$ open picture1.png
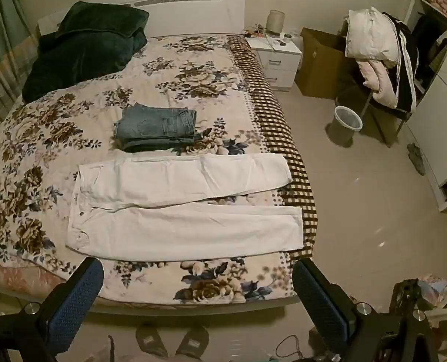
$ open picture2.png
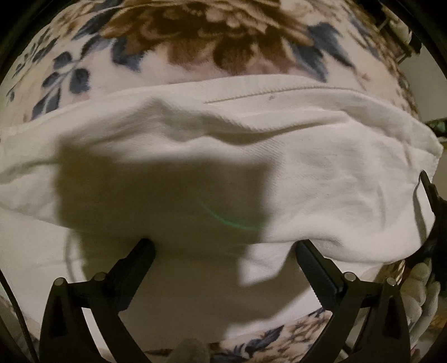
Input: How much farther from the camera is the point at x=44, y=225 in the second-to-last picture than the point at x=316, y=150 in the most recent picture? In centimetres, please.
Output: 61 cm
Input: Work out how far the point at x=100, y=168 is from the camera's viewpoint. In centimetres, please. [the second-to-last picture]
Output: 85 cm
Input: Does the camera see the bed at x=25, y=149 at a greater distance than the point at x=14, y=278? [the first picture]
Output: Yes
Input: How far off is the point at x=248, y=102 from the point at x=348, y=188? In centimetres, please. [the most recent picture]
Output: 9 cm
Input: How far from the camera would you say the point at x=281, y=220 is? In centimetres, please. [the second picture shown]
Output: 10 cm
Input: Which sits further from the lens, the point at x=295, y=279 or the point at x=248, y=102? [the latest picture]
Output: The point at x=295, y=279
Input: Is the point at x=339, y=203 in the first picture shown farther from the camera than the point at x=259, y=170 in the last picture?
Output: Yes
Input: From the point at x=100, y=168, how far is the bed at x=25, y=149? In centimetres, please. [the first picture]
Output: 57 cm
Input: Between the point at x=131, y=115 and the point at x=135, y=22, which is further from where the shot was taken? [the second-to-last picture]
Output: The point at x=135, y=22
